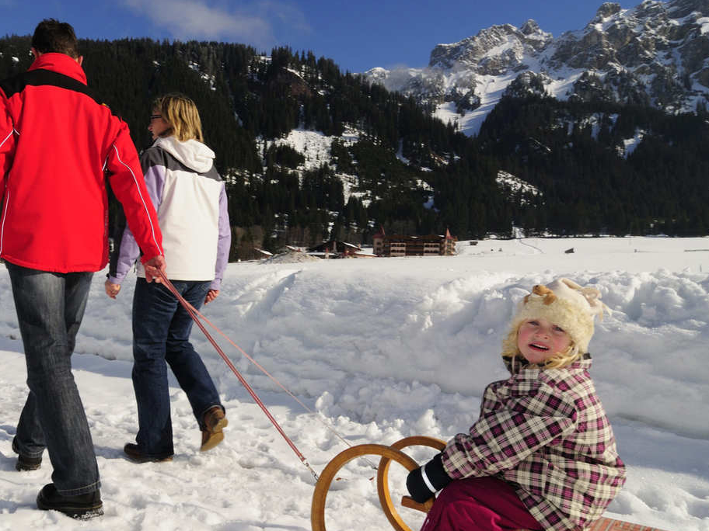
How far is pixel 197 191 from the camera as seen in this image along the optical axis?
315 cm

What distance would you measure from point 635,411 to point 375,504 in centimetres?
218

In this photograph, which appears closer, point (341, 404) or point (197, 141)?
point (197, 141)

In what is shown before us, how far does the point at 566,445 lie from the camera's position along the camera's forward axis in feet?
5.92

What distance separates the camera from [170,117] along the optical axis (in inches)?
123

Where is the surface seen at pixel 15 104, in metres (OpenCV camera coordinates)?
(-1.47, -0.70, 2.13)

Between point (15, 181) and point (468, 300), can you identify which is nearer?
point (15, 181)

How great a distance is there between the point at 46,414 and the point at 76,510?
447mm

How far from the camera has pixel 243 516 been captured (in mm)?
2470

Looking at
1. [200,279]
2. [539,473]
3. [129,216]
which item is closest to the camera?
[539,473]

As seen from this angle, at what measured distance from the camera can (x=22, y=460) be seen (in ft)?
8.59

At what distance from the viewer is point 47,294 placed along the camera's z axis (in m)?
2.18

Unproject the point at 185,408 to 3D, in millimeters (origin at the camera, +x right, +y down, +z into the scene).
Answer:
(-1418, 1201, 4180)

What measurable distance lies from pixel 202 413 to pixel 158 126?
5.94ft

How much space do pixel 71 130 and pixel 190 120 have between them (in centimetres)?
99

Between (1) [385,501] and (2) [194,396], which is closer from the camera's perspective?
(1) [385,501]

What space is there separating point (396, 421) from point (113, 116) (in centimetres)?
297

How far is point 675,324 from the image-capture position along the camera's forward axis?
13.1ft

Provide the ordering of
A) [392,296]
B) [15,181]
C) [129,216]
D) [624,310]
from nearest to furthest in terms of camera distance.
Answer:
[15,181], [129,216], [624,310], [392,296]

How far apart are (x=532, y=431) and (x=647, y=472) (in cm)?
212

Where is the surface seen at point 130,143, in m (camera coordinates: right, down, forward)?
(-1.12, -0.61, 2.51)

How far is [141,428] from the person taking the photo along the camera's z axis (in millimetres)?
3011

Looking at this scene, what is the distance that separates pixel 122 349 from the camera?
638cm
